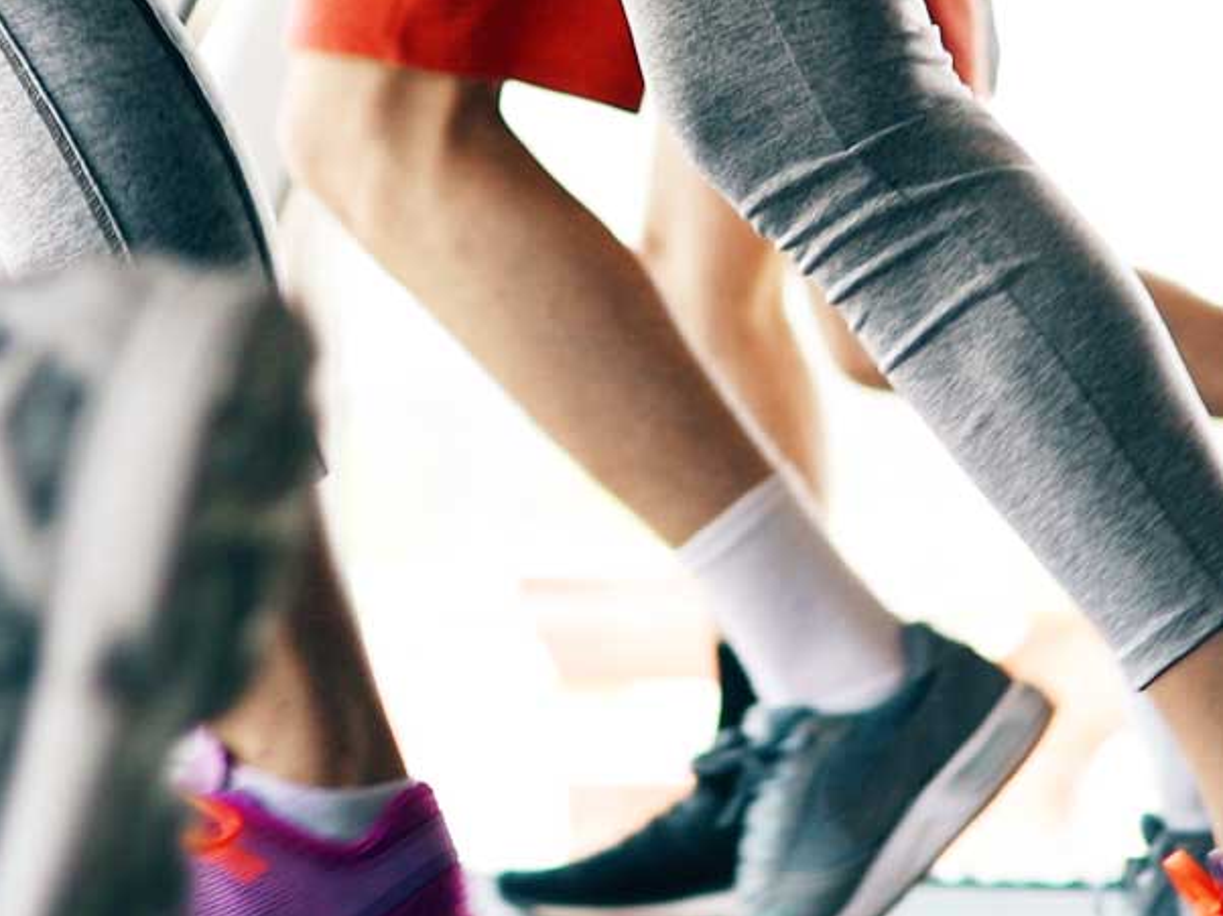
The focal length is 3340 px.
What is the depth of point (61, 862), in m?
1.022
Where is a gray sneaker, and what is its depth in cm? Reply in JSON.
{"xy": [860, 817], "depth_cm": 180.7}
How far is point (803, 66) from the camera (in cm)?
152.9
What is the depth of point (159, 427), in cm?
103.2
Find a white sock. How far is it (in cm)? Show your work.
Pixel: (793, 606)
Edge pixels: (724, 514), (874, 707)
Size in the image = sqrt((874 - 724)^2 + (707 - 514)^2) = 244 px
Actual size ≈ 13.9 cm
Distance = focal length * actual size / size in the image = 3340 * 13.9 / 244 = 190.3 cm
